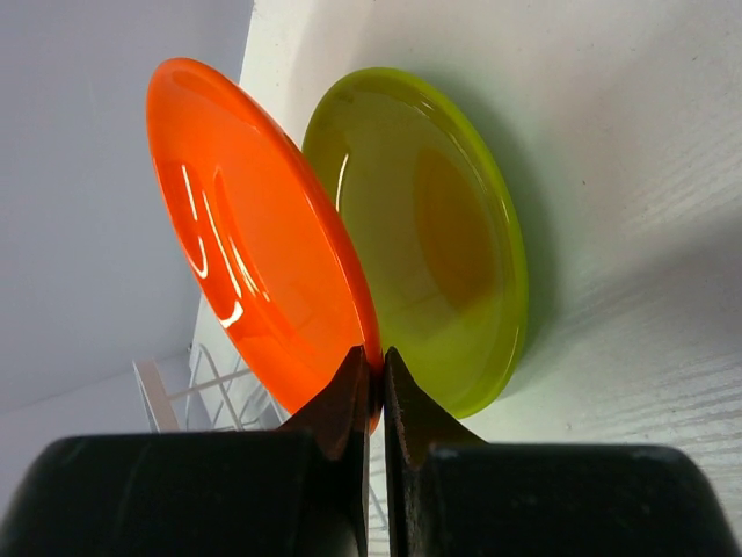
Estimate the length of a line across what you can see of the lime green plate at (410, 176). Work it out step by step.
Physical span: about 13.5 cm
Edges: (363, 70), (498, 393)
Apparent span = sqrt((498 - 363)^2 + (393 - 70)^2) = 350 px
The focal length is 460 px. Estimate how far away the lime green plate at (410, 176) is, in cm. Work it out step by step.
Distance = focal length * physical span / apparent span = 460 * 13.5 / 350 = 17.7 cm
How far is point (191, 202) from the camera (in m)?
0.21
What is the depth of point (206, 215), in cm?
21.2
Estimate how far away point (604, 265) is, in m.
0.14
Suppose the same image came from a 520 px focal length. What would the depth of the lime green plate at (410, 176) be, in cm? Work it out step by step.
Distance = focal length * physical span / apparent span = 520 * 13.5 / 350 = 20.1 cm
